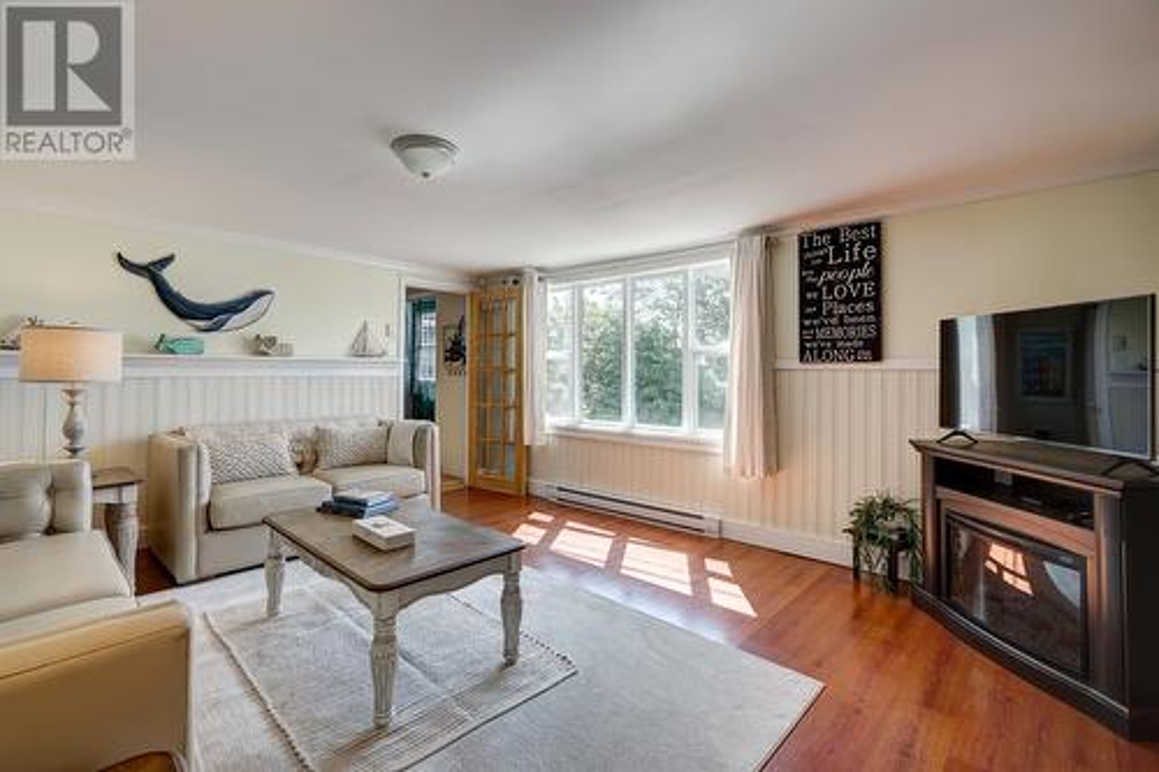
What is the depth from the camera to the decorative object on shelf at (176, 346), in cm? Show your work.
Edges: (154, 344), (204, 347)
True span parallel to the image plane ≈ 33.9 cm
Span in the image = √((204 - 154)² + (347 - 344)²) = 50 px
Focal length ≈ 530 px
Depth = focal length · true span / span in the image = 530 · 33.9 / 50 = 359.3 cm
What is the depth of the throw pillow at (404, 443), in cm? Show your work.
Edges: (406, 419), (398, 465)
True span parallel to the image plane ≈ 34.9 cm
Span in the image = √((406 - 398)² + (465 - 419)²) = 47 px
Depth = focal length · true span / span in the image = 530 · 34.9 / 47 = 393.6 cm
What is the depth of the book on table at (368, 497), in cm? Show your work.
Edges: (334, 493), (396, 502)
True span parallel to the image plane ≈ 30.0 cm
Span in the image = √((396 - 334)² + (502 - 493)²) = 63 px
Depth = focal length · true span / span in the image = 530 · 30.0 / 63 = 252.4 cm
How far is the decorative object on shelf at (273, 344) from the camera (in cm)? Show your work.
Edges: (252, 344), (293, 348)
True span parallel to the image plane ≈ 31.6 cm
Span in the image = √((293 - 252)² + (348 - 344)²) = 41 px
Depth = focal length · true span / span in the image = 530 · 31.6 / 41 = 408.5 cm
